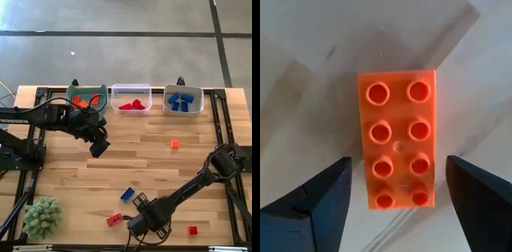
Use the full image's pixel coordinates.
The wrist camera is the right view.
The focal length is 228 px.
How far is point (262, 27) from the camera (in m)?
0.101
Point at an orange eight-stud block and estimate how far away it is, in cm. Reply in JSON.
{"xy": [396, 137], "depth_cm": 9.7}
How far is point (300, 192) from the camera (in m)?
0.070
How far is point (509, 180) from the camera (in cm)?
12.7
